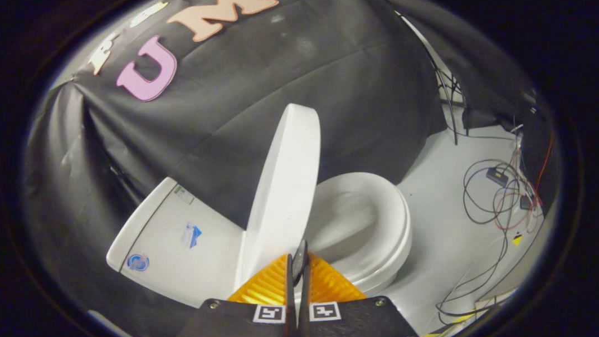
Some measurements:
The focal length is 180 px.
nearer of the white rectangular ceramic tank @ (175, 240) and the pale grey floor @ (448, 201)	The white rectangular ceramic tank.
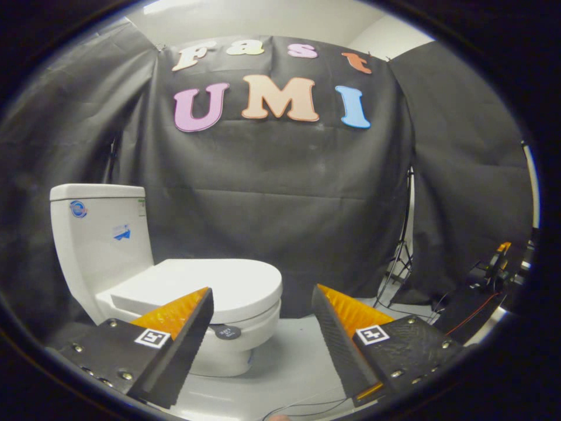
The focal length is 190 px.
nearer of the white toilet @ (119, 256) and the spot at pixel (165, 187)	The white toilet @ (119, 256).
